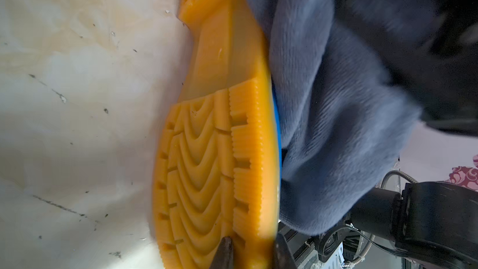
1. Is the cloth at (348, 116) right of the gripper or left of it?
right
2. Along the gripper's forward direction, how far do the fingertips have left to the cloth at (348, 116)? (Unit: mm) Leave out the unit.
20
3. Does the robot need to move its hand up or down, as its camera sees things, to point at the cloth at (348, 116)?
up
